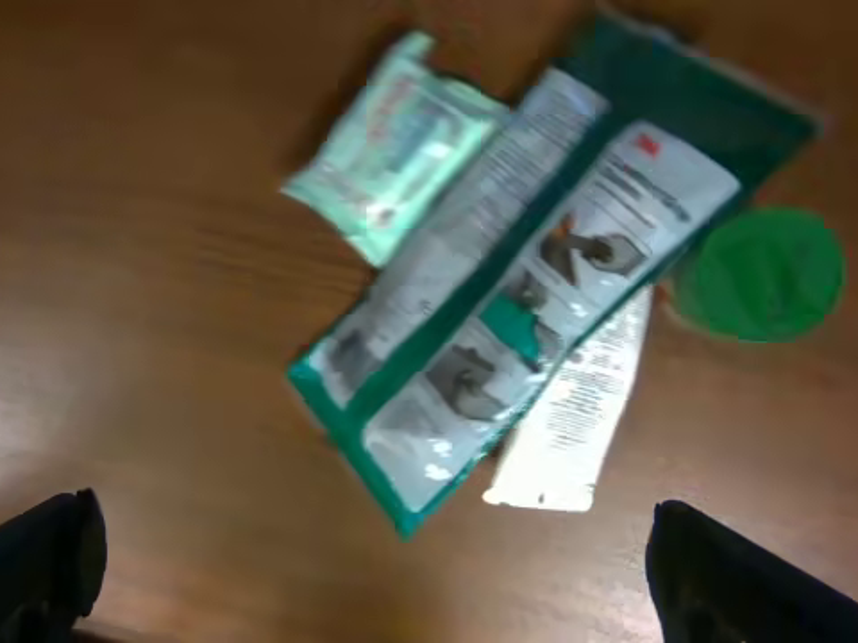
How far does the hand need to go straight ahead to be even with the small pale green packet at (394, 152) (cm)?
29.0 cm
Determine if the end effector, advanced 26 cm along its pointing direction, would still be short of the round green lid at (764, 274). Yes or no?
no
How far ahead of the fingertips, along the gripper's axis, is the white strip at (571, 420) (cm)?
22.2 cm
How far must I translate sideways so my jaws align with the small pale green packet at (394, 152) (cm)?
1.8 cm to the right
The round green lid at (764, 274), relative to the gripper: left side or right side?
right
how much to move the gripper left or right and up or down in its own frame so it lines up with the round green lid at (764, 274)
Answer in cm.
19.1 cm to the right, 2.3 cm down
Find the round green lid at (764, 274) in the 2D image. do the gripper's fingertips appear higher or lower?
lower
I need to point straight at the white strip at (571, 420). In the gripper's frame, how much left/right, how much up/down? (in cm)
12.5 cm to the right, 13.0 cm down
